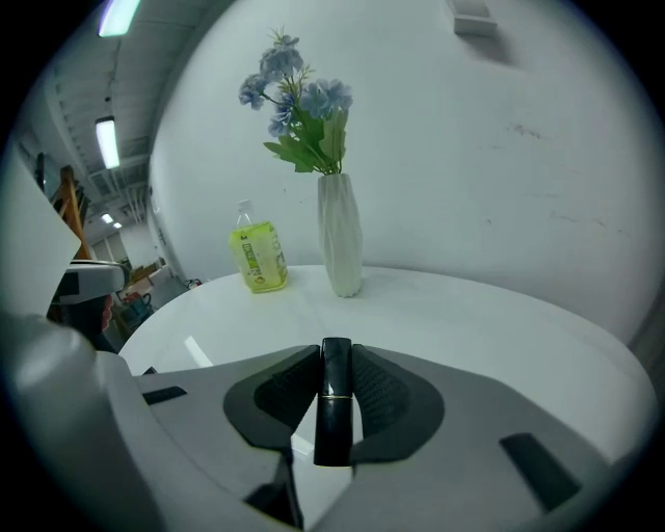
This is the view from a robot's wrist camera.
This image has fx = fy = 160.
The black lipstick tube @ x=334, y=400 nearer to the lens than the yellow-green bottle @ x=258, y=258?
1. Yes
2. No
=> 1
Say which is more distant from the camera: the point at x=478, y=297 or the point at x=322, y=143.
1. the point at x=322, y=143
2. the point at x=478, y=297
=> 2
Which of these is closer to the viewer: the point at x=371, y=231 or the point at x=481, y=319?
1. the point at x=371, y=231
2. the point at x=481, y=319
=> 2
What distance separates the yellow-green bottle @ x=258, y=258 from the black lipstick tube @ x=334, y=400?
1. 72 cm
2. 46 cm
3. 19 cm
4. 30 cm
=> 4
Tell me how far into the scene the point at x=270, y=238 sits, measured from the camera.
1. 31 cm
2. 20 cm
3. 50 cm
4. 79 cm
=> 1
